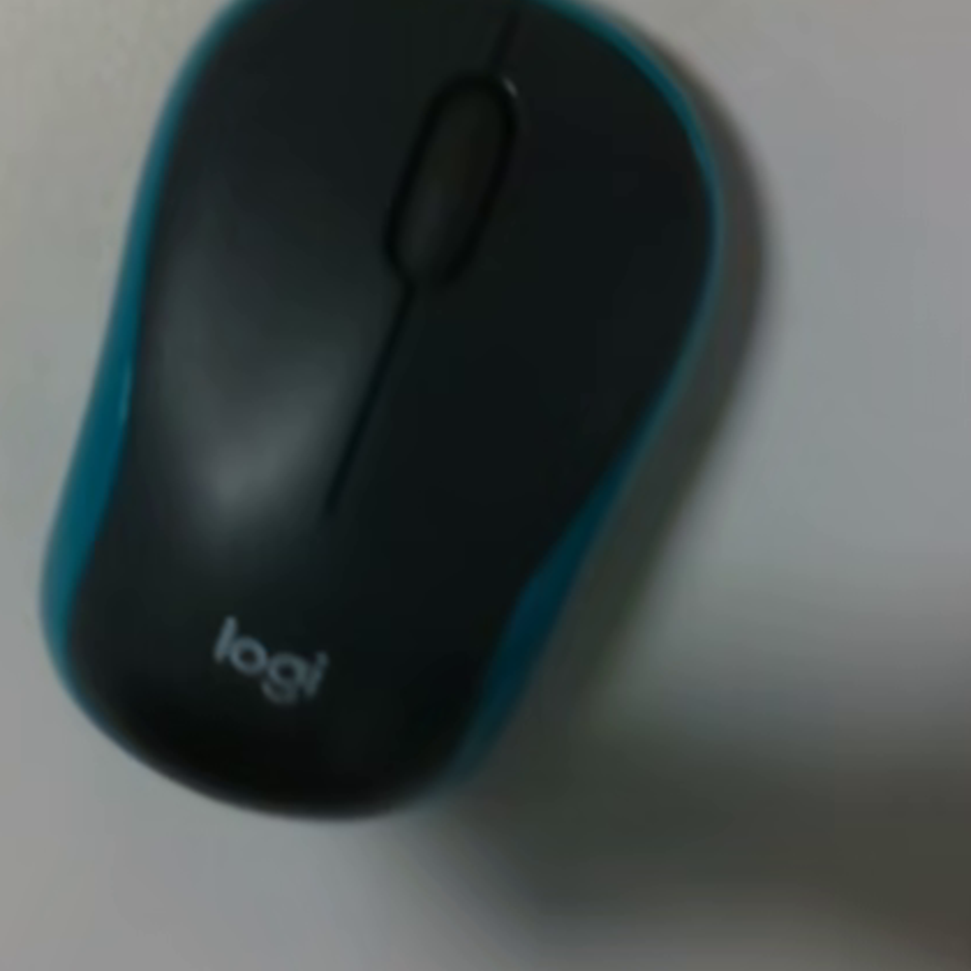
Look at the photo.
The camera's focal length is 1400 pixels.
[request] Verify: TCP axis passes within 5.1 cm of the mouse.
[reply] yep
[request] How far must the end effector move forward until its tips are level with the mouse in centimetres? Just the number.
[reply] 2.6
